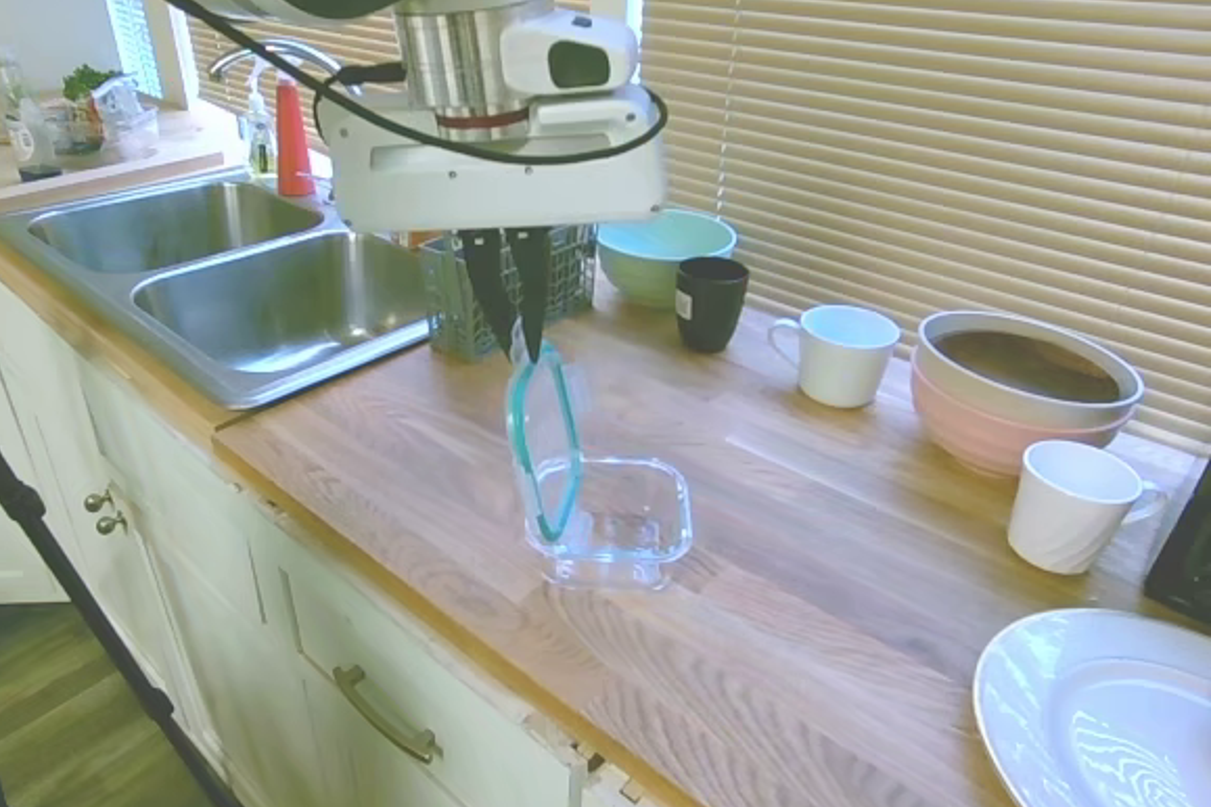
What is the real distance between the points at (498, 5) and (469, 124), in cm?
6.4
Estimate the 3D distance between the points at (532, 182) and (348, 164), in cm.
11.0
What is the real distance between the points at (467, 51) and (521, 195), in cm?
9.0
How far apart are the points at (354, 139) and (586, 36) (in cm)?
14.7
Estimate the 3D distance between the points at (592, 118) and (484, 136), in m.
0.06
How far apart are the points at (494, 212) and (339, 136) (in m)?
0.10
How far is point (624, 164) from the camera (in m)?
0.46
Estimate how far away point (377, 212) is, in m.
0.50
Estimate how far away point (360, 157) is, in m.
0.48
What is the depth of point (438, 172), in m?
0.48
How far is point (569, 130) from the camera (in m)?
0.46
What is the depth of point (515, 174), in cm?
47.1
